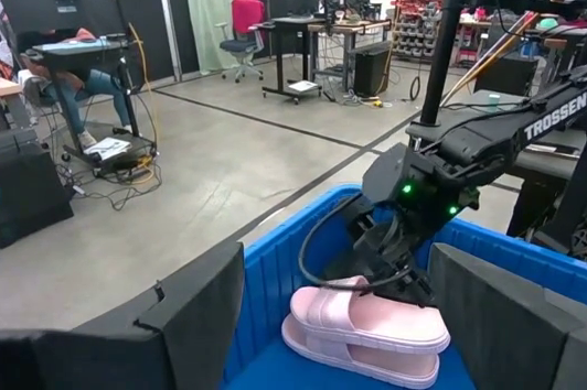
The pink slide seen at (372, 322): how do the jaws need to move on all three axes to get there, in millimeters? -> right 84, down 287 and forward 317
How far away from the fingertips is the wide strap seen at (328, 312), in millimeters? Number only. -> 438
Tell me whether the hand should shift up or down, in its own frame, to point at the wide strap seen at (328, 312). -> down
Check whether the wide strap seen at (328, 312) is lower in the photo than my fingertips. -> yes
